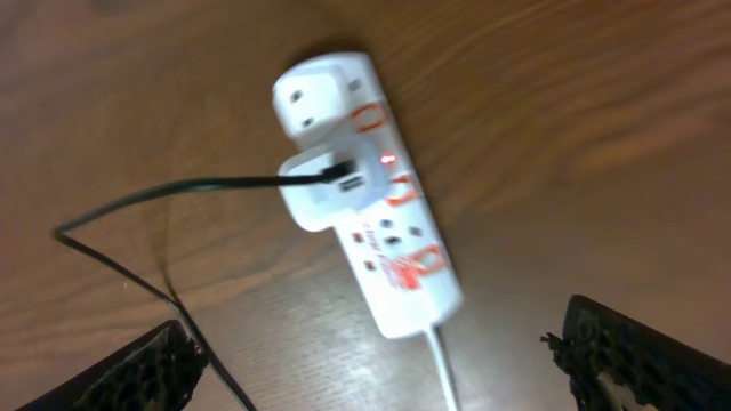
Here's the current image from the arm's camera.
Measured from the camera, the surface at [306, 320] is 12.1 inches away.
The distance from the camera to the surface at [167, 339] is 3.4 inches.
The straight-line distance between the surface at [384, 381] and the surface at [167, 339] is 10.2 inches.
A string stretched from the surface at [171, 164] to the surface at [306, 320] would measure 6.6 inches.
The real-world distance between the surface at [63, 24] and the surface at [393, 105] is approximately 10.6 inches.
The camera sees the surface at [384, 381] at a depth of 12.2 inches.
